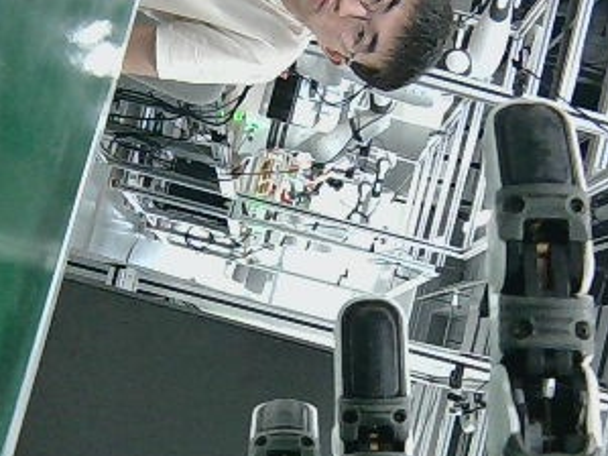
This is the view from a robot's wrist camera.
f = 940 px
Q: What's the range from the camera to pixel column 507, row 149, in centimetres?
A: 18.3
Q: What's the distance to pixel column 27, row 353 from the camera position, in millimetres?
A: 220
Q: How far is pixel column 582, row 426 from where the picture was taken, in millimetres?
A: 169
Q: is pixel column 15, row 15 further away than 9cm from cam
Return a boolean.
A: true
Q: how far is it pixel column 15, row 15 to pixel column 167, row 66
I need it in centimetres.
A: 144.0
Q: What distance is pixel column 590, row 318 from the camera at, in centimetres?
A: 17.4
